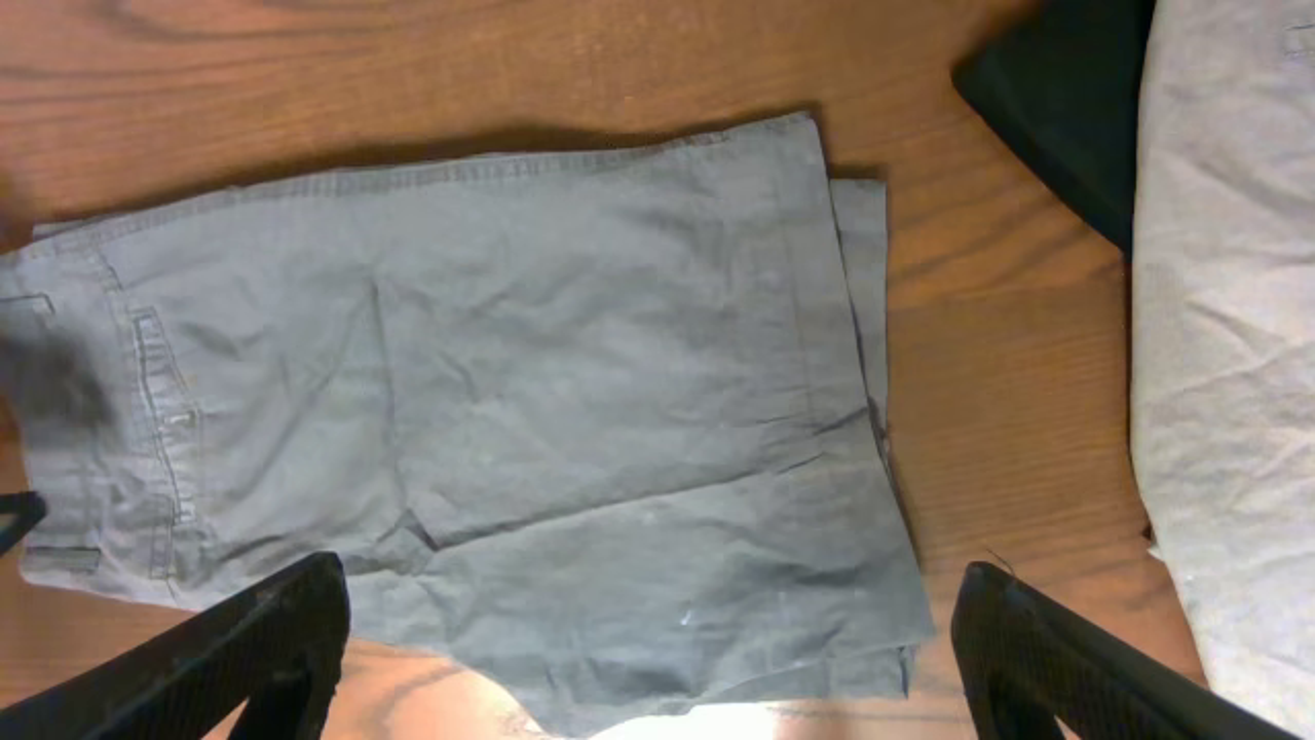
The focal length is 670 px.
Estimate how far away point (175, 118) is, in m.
0.401
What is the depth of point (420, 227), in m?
0.378
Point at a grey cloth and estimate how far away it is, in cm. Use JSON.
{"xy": [481, 371], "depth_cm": 39.2}
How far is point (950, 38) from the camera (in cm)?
33.5
